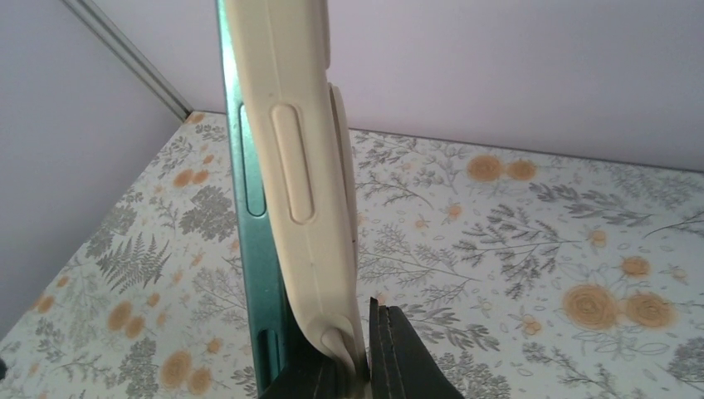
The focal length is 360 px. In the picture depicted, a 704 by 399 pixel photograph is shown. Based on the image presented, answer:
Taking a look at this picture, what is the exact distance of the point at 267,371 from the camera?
0.232 ft

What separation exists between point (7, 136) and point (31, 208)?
0.119 meters

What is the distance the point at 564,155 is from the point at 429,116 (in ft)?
0.523

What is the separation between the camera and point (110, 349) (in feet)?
1.534

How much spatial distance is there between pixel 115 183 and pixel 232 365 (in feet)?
1.630

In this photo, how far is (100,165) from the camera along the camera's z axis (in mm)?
663

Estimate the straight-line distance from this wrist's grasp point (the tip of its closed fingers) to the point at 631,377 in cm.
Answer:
29.5

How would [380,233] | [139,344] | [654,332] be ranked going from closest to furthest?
[654,332] → [380,233] → [139,344]

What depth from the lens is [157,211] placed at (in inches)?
23.48

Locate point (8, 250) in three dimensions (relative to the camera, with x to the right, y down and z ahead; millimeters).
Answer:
(-565, 78, 578)

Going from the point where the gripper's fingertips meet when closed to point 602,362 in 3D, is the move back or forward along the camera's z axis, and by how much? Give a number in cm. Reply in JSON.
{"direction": "forward", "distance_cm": 18.8}

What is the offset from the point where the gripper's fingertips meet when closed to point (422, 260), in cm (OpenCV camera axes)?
(7.2, 2.8, 29.0)

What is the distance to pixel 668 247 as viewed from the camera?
1.020 feet

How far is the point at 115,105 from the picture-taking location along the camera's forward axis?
666 mm

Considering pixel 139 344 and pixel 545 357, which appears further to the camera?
pixel 139 344

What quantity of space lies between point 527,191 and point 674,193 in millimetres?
126

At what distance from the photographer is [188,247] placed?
1.709ft

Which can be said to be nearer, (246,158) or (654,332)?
(246,158)

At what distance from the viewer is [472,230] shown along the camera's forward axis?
38.4 cm

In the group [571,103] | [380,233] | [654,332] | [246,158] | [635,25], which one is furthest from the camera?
[380,233]

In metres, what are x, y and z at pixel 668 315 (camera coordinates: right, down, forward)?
(0.255, 0.091, 0.285)

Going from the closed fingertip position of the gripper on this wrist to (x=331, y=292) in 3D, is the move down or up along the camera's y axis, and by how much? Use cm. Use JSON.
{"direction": "up", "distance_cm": 1.9}

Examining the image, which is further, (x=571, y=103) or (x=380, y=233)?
(x=380, y=233)

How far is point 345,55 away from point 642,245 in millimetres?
359

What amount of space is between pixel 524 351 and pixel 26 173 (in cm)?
75.5

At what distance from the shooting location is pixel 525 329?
0.315 metres

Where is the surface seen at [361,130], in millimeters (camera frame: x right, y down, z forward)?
(12, -107, 529)
